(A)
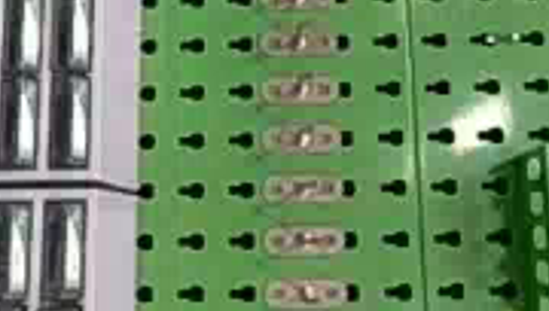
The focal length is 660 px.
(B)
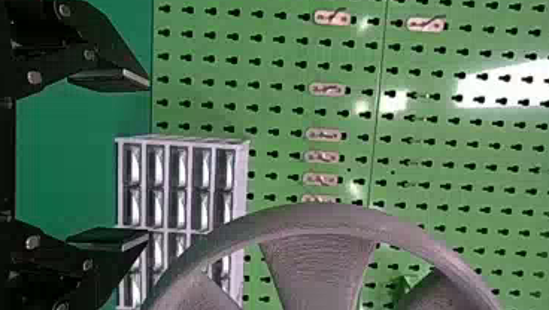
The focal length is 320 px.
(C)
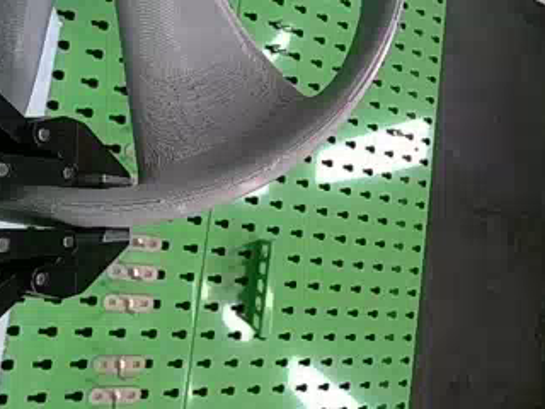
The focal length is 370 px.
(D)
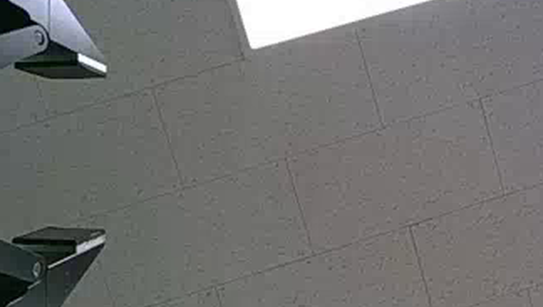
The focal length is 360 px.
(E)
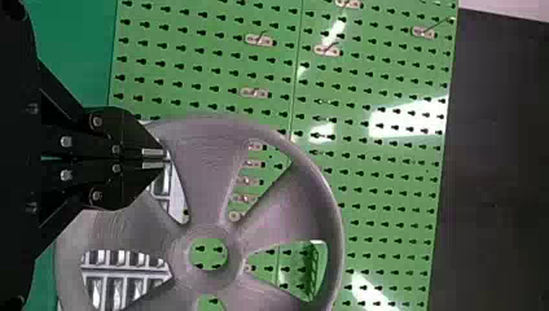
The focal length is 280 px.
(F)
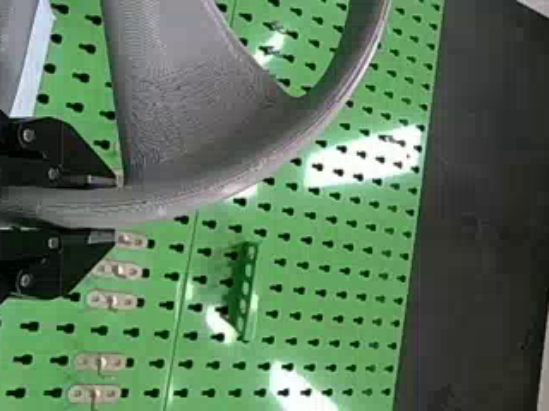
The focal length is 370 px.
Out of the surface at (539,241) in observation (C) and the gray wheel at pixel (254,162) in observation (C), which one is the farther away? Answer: surface at (539,241) in observation (C)
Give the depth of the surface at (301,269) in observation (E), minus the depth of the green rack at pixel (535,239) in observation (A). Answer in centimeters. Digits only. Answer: 21.0
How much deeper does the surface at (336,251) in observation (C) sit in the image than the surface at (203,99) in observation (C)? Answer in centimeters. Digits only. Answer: 59.3
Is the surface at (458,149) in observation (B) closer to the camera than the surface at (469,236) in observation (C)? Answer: yes
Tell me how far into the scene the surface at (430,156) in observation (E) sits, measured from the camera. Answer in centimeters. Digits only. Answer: 87.1
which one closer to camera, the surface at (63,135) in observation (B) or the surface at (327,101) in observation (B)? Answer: surface at (63,135) in observation (B)
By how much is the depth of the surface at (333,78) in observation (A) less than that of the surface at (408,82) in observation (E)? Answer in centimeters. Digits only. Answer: 18.1
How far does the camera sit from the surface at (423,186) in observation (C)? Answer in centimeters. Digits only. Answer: 83.8
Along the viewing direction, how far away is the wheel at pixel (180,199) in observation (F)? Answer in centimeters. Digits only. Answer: 13.3
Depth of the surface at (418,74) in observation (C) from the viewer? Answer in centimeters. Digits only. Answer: 84.8
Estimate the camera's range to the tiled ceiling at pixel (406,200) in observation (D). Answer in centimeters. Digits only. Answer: 106.8
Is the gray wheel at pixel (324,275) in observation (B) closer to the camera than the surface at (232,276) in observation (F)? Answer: yes
